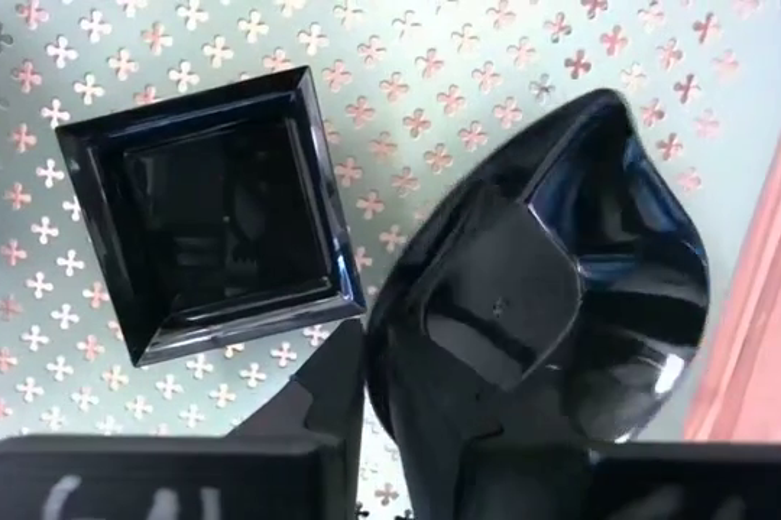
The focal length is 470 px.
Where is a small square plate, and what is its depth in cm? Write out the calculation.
Location: (200, 168)
Edges: (182, 97), (241, 342)
Size in the image = √((241 - 182)² + (342 - 97)²) = 252 px
Actual size ≈ 6.2 cm
Distance from the camera = focal length × actual size / size in the image = 470 × 6.2 / 252 = 11.6 cm
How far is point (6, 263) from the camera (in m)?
0.129
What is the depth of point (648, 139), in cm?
12.9
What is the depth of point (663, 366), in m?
0.108
